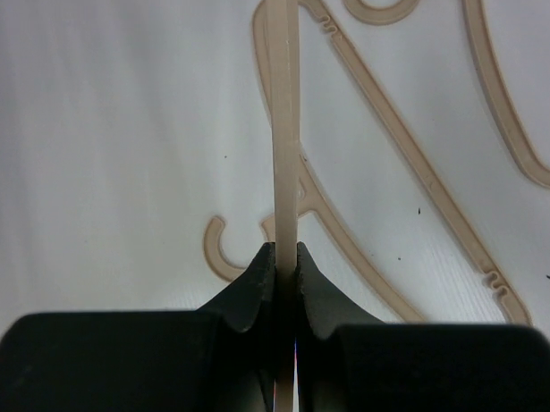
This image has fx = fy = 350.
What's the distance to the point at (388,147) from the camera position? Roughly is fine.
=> I'd say 33 cm.
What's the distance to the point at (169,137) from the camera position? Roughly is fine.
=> I'd say 37 cm.
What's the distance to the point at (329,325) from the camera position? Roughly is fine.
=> I'd say 7 cm.
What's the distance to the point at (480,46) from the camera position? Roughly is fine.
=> I'd say 33 cm.
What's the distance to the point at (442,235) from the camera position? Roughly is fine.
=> I'd say 31 cm.
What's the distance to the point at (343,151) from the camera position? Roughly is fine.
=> I'd say 34 cm.
